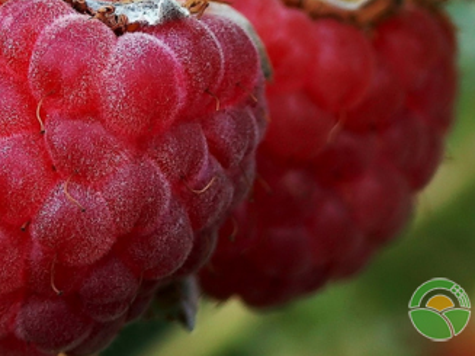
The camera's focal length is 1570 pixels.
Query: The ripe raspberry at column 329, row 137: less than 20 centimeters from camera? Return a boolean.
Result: True
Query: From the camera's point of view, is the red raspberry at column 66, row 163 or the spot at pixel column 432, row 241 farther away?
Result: The spot at pixel column 432, row 241
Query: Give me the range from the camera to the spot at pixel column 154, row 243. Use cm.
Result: Roughly 7.4 centimeters
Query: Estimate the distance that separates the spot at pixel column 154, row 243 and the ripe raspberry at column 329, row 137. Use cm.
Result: Roughly 1.6 centimeters
